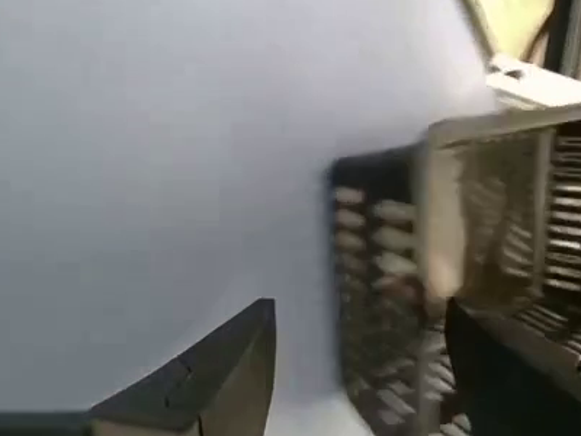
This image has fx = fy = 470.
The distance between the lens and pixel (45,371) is 8.5cm.
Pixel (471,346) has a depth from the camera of 8.8cm.
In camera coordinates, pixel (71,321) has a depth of 8.9cm.
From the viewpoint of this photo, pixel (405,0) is 19.9cm away.
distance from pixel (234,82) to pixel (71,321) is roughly 6.7cm
